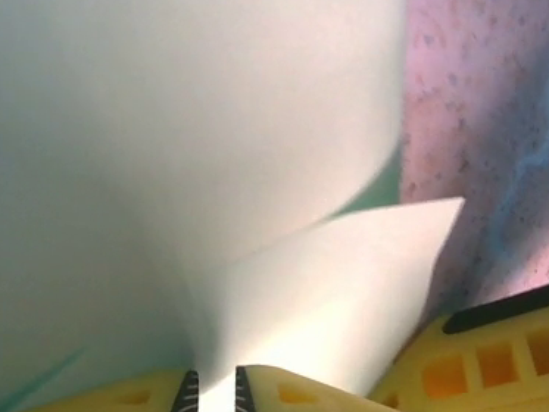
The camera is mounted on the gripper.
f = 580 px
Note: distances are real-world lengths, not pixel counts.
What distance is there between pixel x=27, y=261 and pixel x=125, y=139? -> Roughly 0.7 inches in a straight line.
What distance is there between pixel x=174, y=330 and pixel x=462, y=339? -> Roughly 3.1 inches in a straight line.
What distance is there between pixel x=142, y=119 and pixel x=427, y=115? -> Roughly 2.4 inches in a straight line.
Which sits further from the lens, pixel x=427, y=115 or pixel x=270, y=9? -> Pixel x=427, y=115 sits farther back.
